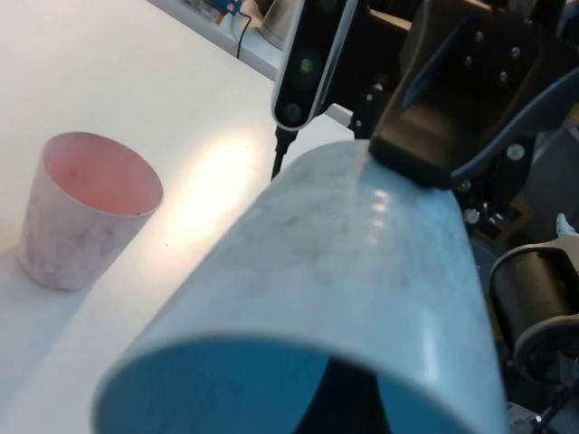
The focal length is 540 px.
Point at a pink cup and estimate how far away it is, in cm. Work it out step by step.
Position in the image: (97, 192)
Edges: (67, 288), (112, 141)
Apparent size = sqrt((112 - 67)^2 + (288 - 141)^2) = 154 px
Actual size ≈ 9.7 cm
Depth = focal length * actual size / apparent size = 540 * 9.7 / 154 = 34.0 cm
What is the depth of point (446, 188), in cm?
12.9
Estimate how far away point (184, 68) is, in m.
0.762
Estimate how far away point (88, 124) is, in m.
0.539
